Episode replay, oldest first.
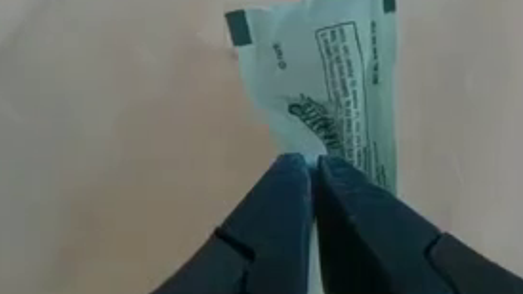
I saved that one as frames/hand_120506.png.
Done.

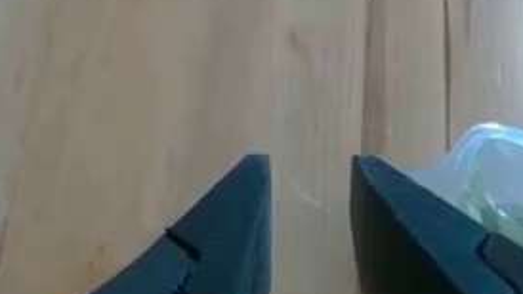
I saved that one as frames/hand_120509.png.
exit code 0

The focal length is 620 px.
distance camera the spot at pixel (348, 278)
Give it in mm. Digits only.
250

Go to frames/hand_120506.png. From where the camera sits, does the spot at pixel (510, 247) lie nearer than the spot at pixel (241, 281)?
No.

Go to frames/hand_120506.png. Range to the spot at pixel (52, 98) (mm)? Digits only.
143

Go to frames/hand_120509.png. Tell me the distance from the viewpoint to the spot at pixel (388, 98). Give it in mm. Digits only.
276

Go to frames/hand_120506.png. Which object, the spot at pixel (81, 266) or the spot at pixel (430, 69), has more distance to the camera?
spot at pixel (430, 69)

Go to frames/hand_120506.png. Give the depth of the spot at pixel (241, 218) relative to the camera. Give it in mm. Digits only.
82

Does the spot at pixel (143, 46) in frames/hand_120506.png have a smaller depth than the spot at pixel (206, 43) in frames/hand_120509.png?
Yes.

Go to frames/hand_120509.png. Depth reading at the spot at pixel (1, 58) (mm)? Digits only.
218

